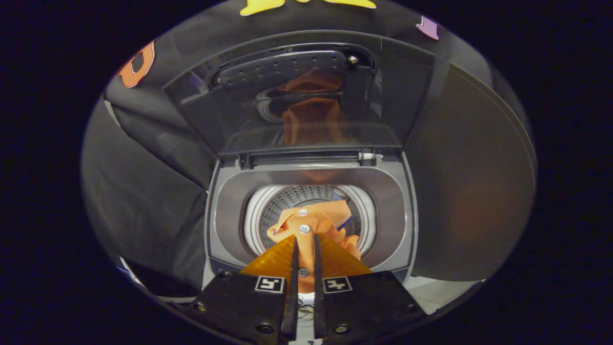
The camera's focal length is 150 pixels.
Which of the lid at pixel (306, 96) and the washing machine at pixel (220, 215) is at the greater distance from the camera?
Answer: the washing machine
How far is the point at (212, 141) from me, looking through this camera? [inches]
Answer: around 8.2 inches
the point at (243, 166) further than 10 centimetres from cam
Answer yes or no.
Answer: yes
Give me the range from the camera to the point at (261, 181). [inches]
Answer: around 10.9 inches
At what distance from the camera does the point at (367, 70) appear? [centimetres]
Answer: around 11.5 centimetres
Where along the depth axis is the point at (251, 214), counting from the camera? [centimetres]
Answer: around 28.2 centimetres
